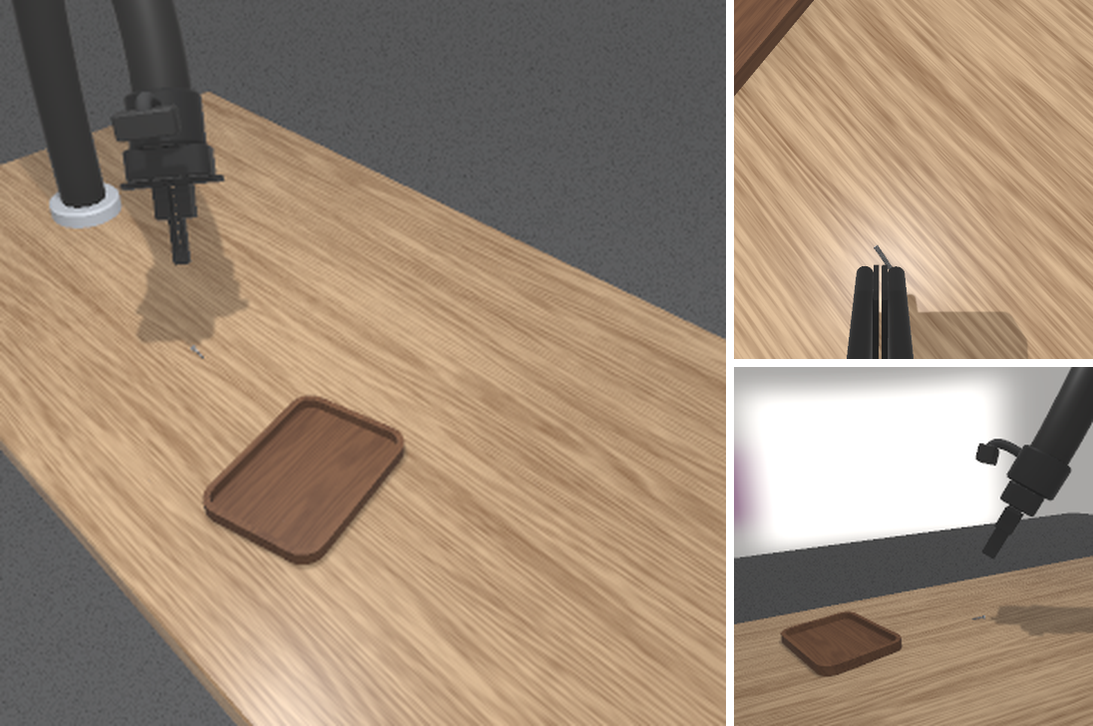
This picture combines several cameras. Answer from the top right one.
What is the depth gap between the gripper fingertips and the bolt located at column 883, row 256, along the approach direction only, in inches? Approximately 3.7 inches.
